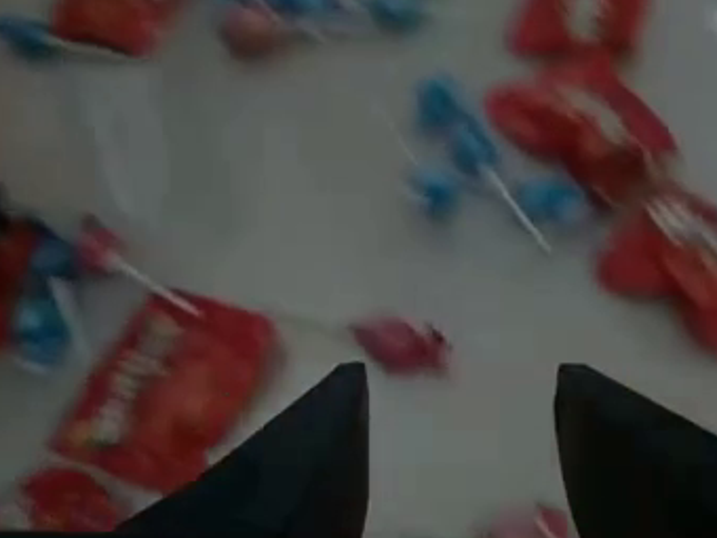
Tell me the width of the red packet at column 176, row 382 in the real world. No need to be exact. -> about 8 cm
